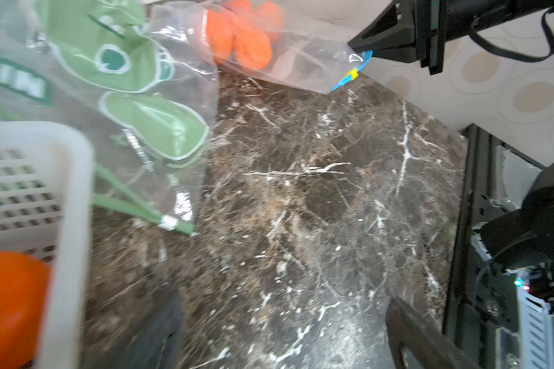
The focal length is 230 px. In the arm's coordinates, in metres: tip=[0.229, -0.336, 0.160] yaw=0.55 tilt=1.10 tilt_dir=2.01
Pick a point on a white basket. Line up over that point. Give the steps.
White basket: at (27, 160)
Going straight down, the gripper lands at: (248, 334)
Error right in the image ≈ -0.180 m
Error up in the image ≈ 0.094 m
Image right, in the arm's axes = (cos(yaw), sin(yaw)) = (cos(0.55), sin(0.55)) = (0.853, 0.523)
Image up, in the arm's axes = (-sin(yaw), cos(yaw)) = (-0.523, 0.853)
Move = error right × image right + error up × image up = -0.180 × (0.853, 0.523) + 0.094 × (-0.523, 0.853) = (-0.203, -0.014) m
New position = tip + move = (0.229, -0.336) + (-0.203, -0.014) = (0.026, -0.350) m
Length of the move = √((-0.203)² + (-0.014)²) = 0.203 m
Already lined up (within 0.02 m)? 0.203 ≥ 0.02, so no
